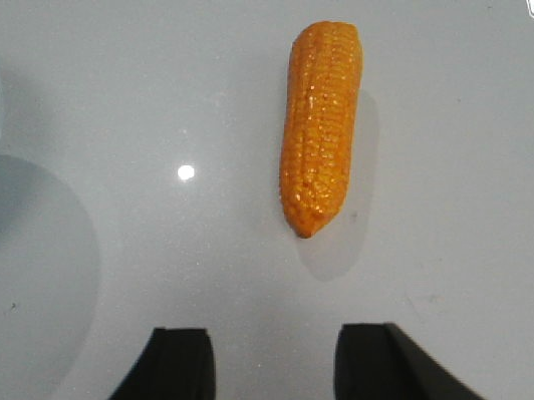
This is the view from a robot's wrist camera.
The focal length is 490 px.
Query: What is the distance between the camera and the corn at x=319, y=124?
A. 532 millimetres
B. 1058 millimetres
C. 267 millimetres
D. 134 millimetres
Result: C. 267 millimetres
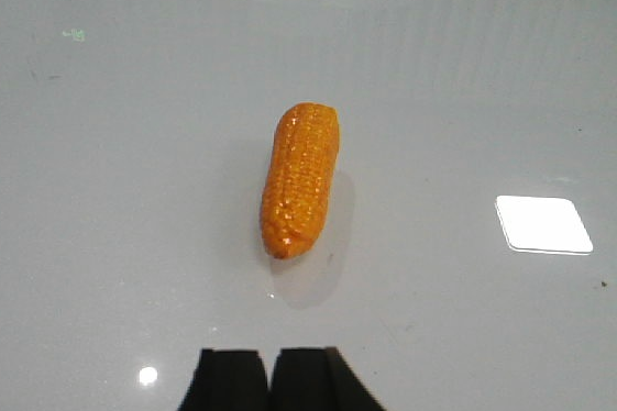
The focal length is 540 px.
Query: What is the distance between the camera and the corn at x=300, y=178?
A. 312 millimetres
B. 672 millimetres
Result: A. 312 millimetres
